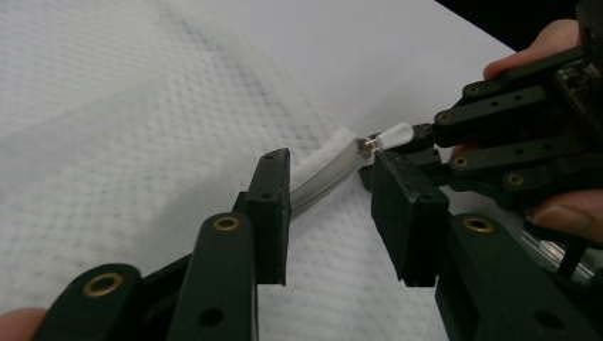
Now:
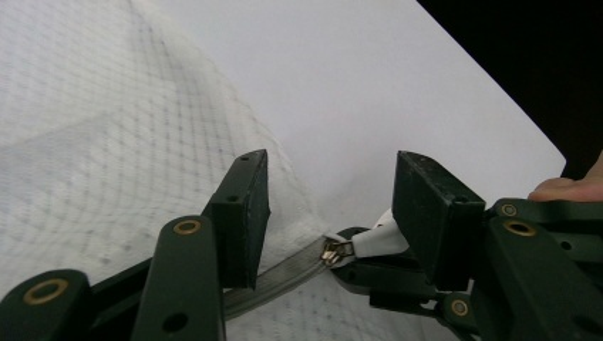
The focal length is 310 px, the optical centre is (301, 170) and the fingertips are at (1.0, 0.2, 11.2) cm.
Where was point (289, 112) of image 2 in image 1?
[309, 64]
